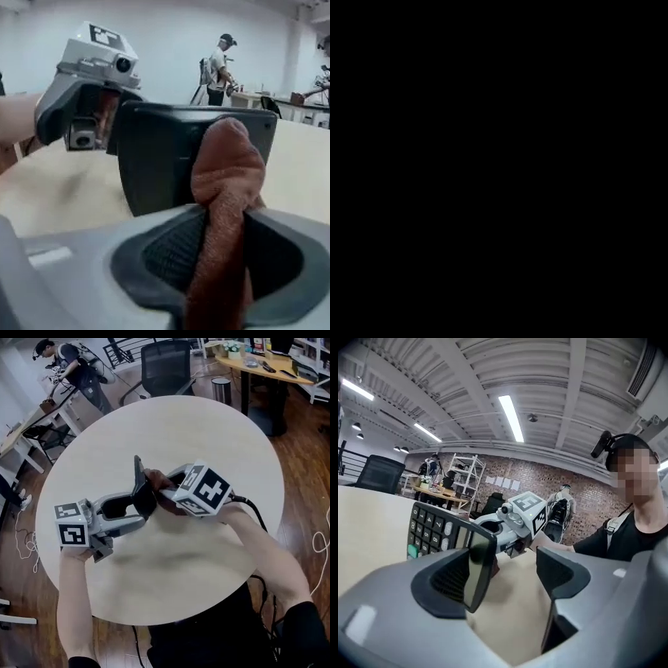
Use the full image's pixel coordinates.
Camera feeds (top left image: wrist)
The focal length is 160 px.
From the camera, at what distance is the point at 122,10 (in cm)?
229.0

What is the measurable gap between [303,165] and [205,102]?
7.778 ft

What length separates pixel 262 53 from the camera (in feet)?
7.785

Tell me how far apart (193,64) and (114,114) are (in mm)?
3117

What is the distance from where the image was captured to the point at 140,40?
2546 millimetres

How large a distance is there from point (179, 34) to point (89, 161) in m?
3.204

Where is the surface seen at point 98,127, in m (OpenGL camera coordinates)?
(-0.091, 0.046, -0.219)

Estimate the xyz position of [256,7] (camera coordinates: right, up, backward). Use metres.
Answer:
(1.604, 3.194, -1.898)

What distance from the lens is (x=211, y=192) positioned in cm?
10.2

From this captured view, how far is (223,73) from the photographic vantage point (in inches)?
75.63

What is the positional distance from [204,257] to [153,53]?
331.4 centimetres

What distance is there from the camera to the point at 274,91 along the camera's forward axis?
2731 millimetres

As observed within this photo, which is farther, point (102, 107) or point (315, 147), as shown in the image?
point (315, 147)

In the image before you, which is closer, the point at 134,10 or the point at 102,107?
the point at 102,107

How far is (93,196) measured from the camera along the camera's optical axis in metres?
0.232

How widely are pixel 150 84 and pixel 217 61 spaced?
147.1 centimetres

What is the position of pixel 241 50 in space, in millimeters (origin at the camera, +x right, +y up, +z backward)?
(1397, 2292, -2414)

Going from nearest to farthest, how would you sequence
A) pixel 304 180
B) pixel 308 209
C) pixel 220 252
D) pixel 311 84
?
pixel 220 252 → pixel 308 209 → pixel 304 180 → pixel 311 84

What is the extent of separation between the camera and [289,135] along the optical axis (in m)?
0.395

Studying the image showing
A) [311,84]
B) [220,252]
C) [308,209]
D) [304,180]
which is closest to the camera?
[220,252]

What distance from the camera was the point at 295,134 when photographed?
1.306 feet

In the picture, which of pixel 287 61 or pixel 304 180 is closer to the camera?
pixel 304 180

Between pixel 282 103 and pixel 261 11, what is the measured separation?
8.662 feet
